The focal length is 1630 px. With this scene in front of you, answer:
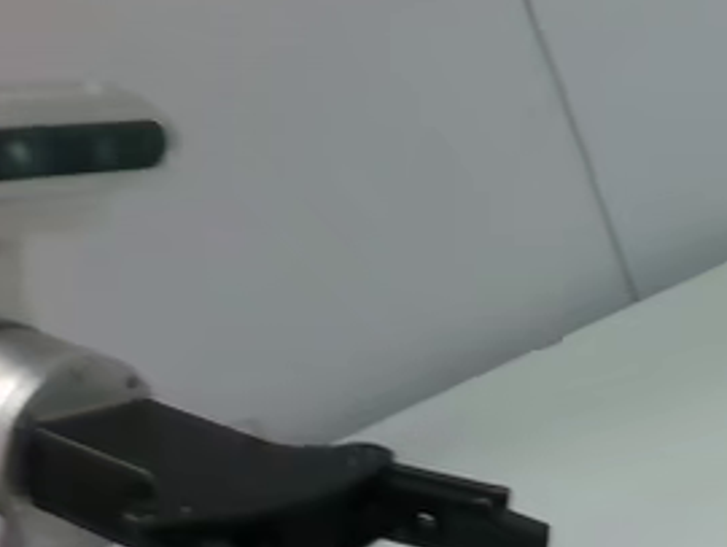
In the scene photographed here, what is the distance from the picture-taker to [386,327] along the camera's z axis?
0.909m

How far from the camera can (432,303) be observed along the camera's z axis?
2.988ft

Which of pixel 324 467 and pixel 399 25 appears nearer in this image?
pixel 324 467

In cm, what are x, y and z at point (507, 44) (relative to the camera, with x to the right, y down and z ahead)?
(7.7, -12.4, 88.0)

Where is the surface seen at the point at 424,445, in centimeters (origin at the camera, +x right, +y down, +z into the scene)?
(3.1, 8.8, 83.5)

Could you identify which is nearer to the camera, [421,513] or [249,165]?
[421,513]

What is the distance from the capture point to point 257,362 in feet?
2.950

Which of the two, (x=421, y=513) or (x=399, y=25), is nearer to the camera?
(x=421, y=513)

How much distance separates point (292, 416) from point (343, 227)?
109 mm

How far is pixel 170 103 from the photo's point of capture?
2.803ft

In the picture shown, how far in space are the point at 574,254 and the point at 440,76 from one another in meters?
0.129

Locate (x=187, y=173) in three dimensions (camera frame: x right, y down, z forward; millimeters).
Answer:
(-90, -51, 865)

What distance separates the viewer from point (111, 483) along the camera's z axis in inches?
18.28

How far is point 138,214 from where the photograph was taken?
0.866 metres

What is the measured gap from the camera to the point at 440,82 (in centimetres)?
87.9

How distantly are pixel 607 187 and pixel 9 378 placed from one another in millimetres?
485

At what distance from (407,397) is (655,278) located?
0.159 meters

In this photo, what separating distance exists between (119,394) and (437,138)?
1.320 feet

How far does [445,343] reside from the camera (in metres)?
0.918

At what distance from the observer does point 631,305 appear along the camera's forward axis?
90.3cm
